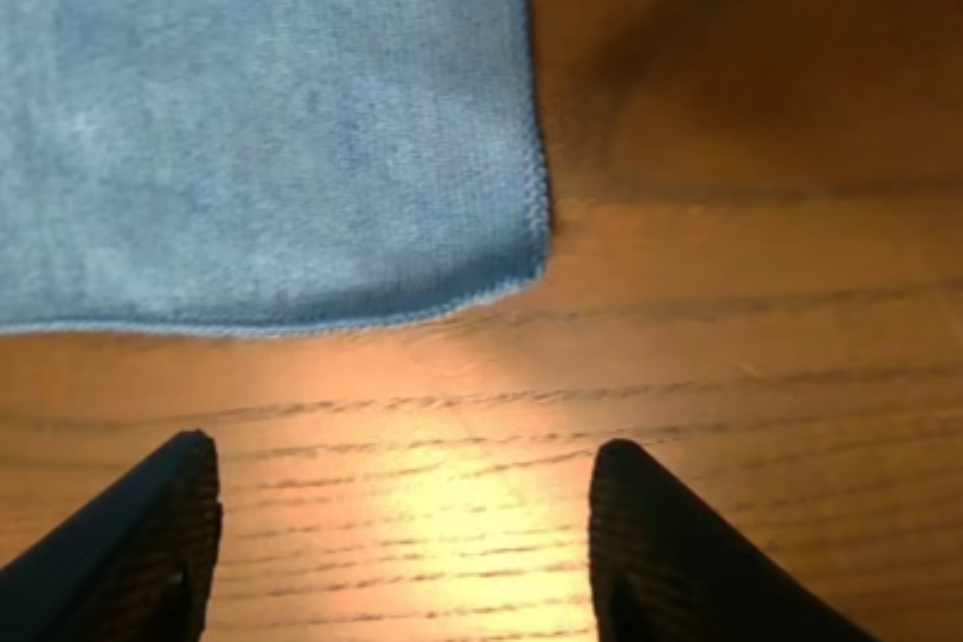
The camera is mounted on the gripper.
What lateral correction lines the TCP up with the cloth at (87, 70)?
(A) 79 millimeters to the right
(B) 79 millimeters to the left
(B)

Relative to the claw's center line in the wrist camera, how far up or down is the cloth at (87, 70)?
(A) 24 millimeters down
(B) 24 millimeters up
(B)

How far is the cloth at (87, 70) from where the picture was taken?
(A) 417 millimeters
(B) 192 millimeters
(B)

